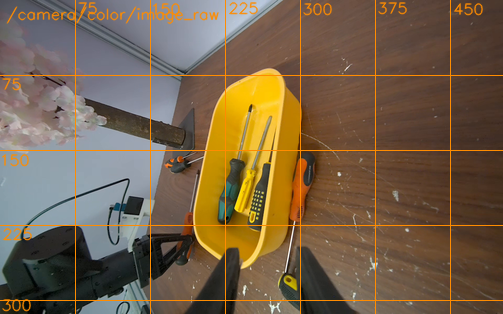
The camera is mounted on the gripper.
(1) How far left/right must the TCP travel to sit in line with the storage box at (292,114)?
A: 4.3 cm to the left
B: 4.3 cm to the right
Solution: B
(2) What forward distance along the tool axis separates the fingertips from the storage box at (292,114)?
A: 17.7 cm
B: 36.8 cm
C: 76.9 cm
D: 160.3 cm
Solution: A
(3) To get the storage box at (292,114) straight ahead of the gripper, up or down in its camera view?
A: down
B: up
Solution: B
